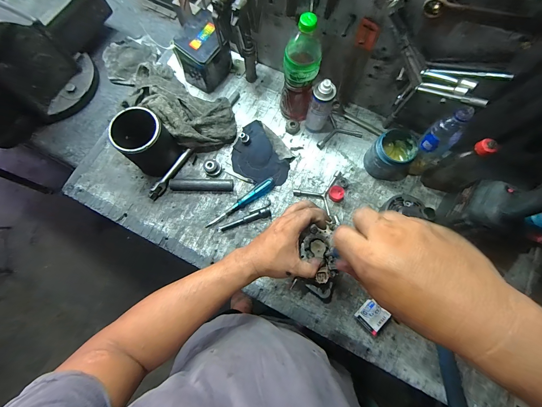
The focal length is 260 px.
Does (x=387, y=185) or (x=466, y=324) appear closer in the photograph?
(x=466, y=324)

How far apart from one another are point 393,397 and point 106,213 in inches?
63.59

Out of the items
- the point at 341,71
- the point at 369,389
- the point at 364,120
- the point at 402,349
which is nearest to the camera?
the point at 402,349

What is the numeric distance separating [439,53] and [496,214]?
0.319m

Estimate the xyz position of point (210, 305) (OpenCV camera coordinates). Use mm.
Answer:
(-95, 159, 405)

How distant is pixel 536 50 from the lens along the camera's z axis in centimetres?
41.1

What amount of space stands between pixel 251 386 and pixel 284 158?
1.636ft

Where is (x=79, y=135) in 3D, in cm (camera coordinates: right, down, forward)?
(-54.6, -19.3, 73.9)

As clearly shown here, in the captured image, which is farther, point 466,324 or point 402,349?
point 402,349

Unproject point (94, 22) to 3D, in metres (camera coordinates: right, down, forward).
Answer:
(-0.511, -0.522, 0.749)

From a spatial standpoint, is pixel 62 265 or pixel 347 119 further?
pixel 62 265

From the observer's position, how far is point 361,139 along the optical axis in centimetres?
70.6

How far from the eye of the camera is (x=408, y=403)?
1327 millimetres

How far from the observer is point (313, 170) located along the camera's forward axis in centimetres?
68.1

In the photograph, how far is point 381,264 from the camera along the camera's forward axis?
0.208 m

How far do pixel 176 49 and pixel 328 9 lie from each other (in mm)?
357

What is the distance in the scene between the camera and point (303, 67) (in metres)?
0.539

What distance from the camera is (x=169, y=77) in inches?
28.58

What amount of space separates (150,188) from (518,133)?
85.1 cm

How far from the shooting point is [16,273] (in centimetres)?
140.3

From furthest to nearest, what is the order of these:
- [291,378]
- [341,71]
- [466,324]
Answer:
1. [341,71]
2. [291,378]
3. [466,324]

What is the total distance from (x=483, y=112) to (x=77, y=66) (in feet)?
3.449

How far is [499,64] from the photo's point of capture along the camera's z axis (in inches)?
17.62
